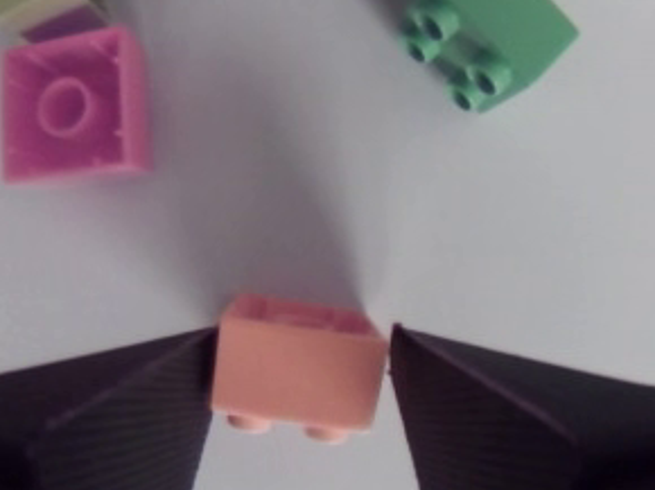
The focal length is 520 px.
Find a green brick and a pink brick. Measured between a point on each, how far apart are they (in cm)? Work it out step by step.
Green brick: at (486, 28), depth ≈ 9.6 cm
Pink brick: at (301, 351), depth ≈ 9.3 cm
Offset in the image plane ≈ 7.3 cm
Depth offset = 9.6 − 9.3 = 0.3 cm
Straight-line distance = √(offset in the image plane² + depth offset²) = √(7.3² + 0.3²) = 7.3 cm
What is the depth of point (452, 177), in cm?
12.5
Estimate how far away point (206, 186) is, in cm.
12.3
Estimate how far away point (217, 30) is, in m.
0.12
